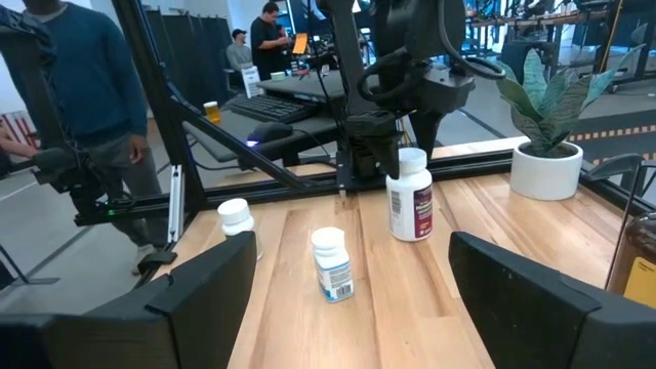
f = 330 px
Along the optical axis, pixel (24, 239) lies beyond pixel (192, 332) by 252.3 cm.
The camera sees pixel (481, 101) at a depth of 418.3 cm.
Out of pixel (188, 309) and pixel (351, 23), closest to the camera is pixel (188, 309).
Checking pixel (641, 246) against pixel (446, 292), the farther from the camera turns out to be pixel (446, 292).
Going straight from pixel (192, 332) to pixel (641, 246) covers 28.1 cm.
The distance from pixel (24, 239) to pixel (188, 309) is 347.3 cm.
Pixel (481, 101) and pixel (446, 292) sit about 436.8 cm from each other.
